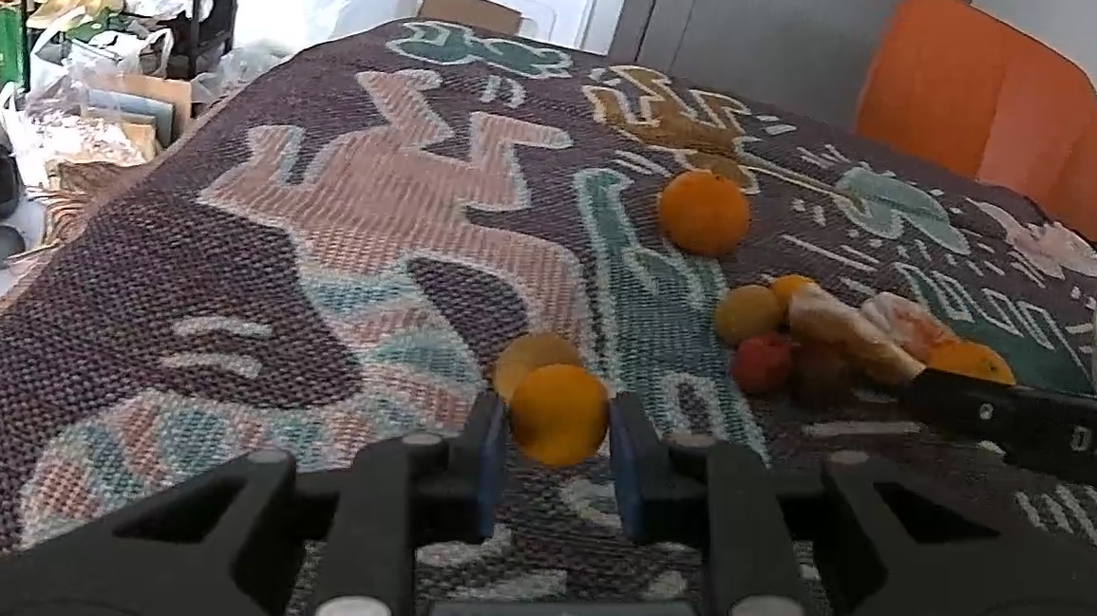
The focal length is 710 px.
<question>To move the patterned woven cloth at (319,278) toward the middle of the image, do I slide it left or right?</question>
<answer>right</answer>
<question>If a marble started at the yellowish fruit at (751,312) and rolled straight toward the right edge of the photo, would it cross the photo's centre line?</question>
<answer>no</answer>
